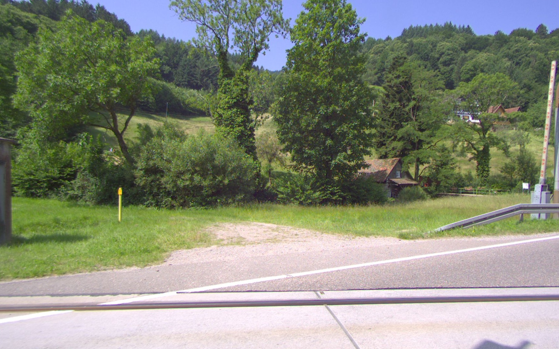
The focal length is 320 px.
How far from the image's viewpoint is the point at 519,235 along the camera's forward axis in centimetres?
846

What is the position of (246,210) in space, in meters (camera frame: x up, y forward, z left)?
(-1.88, 17.16, 1.83)

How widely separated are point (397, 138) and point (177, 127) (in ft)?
132

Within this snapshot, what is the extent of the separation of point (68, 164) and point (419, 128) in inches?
2059

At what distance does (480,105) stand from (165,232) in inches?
2521

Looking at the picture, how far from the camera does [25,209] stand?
1617cm

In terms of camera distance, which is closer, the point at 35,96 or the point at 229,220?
the point at 229,220

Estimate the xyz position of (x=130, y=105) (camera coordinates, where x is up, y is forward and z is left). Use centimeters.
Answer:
(488, 2307, 1088)

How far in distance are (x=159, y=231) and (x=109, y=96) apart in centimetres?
1360

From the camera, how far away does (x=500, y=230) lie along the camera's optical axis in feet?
29.3

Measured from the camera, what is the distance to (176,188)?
19.6 m

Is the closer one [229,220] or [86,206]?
[229,220]

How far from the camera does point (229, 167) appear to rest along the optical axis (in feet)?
59.8

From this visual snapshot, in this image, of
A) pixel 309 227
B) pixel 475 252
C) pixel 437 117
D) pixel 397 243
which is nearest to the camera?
pixel 475 252

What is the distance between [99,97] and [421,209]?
2159cm

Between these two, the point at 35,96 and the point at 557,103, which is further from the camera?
the point at 35,96

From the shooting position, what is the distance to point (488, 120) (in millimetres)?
58182

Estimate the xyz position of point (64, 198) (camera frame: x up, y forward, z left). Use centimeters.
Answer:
(-167, 2216, 1530)

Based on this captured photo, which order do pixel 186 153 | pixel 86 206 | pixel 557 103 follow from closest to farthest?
pixel 557 103 < pixel 186 153 < pixel 86 206

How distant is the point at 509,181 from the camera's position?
205ft

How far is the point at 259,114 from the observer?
28666 mm

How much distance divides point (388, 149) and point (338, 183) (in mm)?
30480

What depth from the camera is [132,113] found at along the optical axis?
23.7 meters
